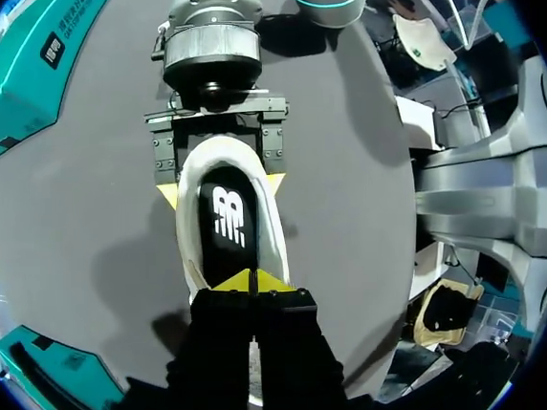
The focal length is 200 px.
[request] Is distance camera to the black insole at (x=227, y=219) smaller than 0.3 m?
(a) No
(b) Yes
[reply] b
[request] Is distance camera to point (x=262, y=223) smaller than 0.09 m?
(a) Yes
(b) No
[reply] b
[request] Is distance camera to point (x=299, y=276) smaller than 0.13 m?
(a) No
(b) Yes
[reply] a
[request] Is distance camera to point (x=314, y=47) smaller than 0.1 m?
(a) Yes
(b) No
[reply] b
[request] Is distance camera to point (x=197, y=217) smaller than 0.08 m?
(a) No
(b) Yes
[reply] a
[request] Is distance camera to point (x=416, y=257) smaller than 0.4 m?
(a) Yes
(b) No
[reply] b
